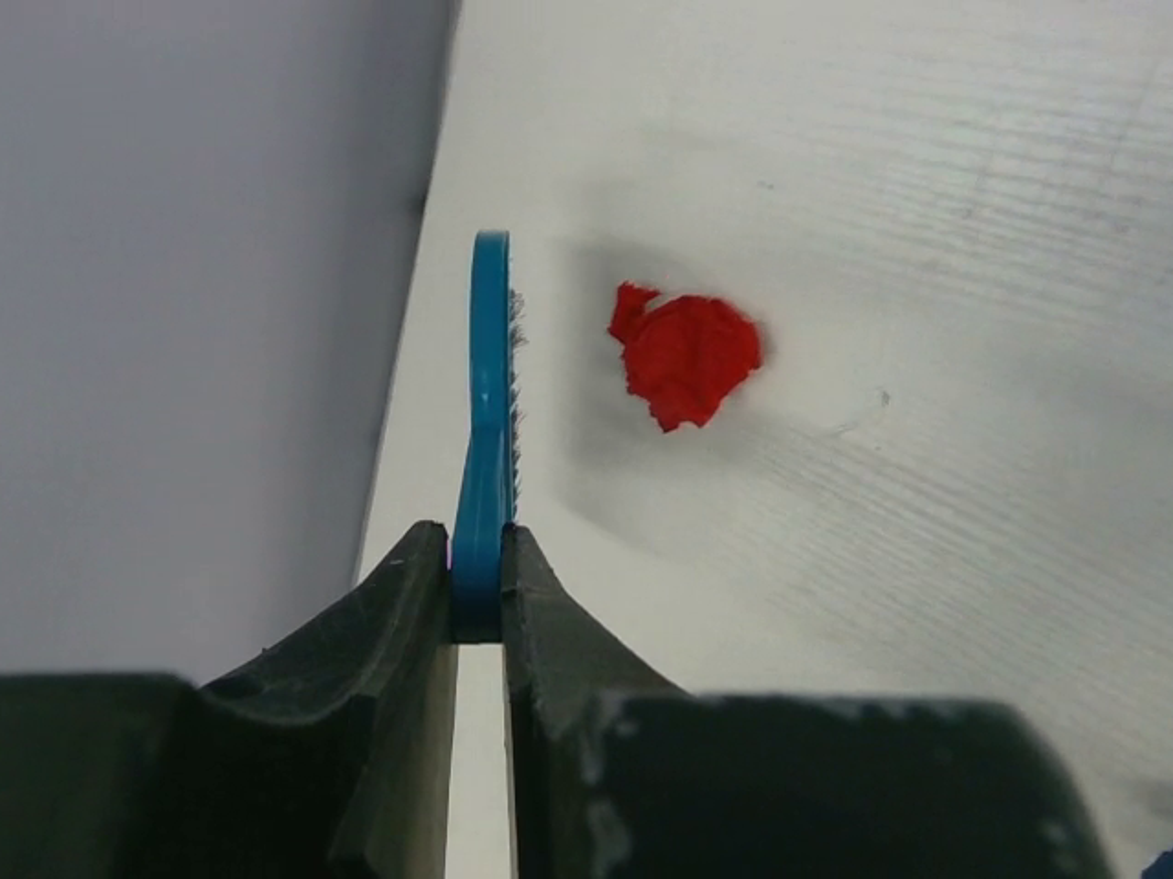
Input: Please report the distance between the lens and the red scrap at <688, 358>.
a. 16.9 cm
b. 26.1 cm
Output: b
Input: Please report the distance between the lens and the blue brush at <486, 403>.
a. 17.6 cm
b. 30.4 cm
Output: a
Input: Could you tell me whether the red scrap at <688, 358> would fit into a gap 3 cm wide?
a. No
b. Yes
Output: a
